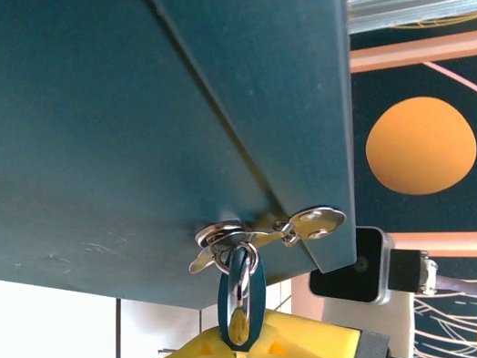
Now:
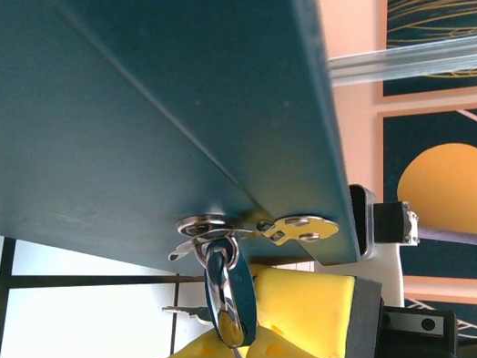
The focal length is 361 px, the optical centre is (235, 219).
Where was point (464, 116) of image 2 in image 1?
[430, 68]
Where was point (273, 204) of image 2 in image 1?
moved
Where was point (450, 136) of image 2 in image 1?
[417, 89]
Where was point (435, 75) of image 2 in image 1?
[402, 26]
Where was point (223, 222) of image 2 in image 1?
moved
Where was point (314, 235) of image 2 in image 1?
moved
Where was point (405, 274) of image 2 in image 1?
hidden
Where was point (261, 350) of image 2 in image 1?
moved
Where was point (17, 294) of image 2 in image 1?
out of view
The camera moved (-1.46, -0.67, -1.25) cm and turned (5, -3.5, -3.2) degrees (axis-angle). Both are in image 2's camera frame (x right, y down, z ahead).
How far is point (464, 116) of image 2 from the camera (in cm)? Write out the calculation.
Match in image 1: (430, 68)
Lens distortion: small
With the camera's turn undone = (430, 68) rotated by (-5, 3.5, 3.2) degrees = (460, 111)
Disparity in y = 111 − 116 = -5 px, too small to triangulate
Depth by eye ≈ 65.8 cm
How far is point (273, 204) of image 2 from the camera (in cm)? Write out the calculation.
Match in image 1: it moved, so can't triangulate
Depth by eye ≈ 8.2 cm
